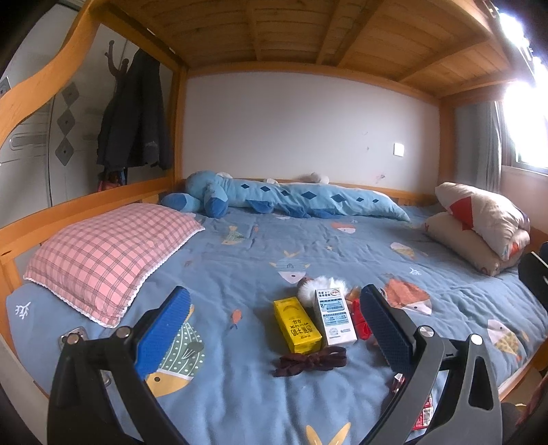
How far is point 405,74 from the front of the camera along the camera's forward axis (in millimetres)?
913

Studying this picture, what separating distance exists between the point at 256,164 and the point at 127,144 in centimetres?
81.3

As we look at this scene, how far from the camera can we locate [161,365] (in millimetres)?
246

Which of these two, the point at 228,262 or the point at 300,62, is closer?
the point at 228,262

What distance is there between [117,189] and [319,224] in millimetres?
987

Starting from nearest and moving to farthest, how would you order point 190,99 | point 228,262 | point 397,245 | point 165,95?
point 228,262
point 397,245
point 165,95
point 190,99

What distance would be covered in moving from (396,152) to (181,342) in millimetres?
1622

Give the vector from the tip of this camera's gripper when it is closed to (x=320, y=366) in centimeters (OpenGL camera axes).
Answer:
(7.0, -17.5, -13.6)

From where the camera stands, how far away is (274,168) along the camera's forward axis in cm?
133.1

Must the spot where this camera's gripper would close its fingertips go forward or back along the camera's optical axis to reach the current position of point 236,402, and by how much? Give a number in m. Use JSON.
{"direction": "forward", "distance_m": 0.083}

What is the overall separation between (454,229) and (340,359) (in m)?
0.889

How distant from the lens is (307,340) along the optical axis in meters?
0.296

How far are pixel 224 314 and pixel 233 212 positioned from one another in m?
0.824

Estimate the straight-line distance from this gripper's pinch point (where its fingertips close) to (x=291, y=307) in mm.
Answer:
271

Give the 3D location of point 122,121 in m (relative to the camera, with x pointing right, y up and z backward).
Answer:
(-0.801, 0.565, -0.779)

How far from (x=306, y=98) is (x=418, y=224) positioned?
1088mm

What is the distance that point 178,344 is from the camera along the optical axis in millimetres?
295

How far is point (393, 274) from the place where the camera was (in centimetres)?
56.9

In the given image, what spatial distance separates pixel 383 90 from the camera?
3.733ft

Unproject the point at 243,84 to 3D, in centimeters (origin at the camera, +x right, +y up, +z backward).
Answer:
(-21.1, 97.4, -116.5)

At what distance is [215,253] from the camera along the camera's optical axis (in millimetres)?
681

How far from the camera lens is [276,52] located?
97.5 centimetres

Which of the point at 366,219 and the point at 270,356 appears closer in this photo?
the point at 270,356

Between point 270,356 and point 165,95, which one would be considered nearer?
point 270,356

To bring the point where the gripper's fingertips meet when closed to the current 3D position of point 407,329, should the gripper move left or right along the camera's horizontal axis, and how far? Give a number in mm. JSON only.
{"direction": "right", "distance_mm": 55}

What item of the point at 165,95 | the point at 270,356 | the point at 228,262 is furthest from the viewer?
the point at 165,95

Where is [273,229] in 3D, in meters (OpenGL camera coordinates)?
(-0.007, -0.001, -0.975)
